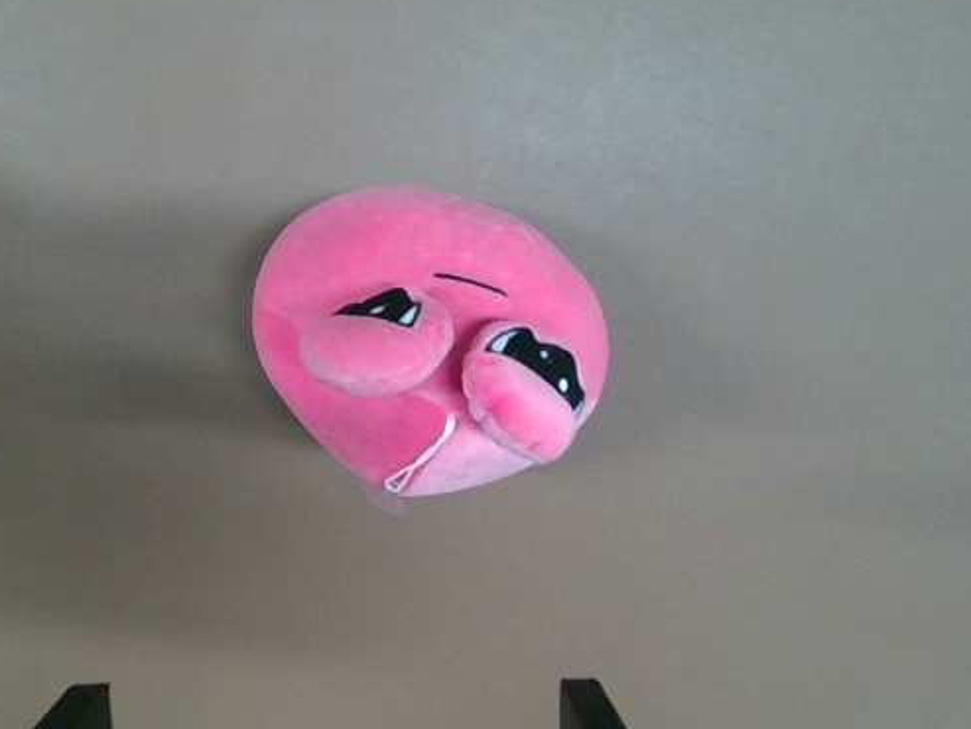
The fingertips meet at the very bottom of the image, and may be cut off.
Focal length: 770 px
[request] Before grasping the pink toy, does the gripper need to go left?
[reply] No.
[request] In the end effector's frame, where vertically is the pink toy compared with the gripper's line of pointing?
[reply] 7.2 centimeters up.
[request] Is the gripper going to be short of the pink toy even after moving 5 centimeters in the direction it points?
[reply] Yes.
